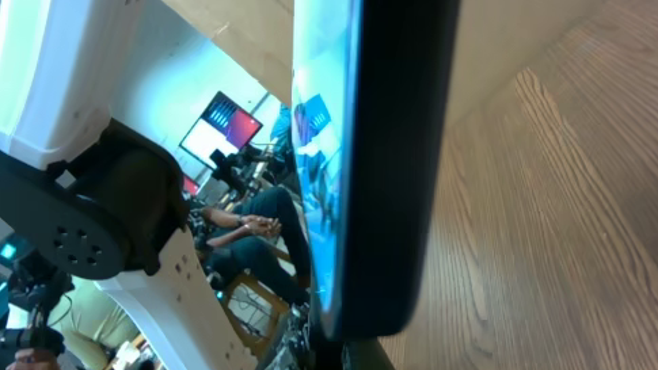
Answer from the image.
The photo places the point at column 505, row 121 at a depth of 68.7 cm.
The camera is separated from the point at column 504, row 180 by 58.8 cm.
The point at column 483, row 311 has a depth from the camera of 46.9 cm.
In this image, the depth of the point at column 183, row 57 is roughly 416.9 cm.
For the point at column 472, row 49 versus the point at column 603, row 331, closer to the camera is the point at column 603, row 331.
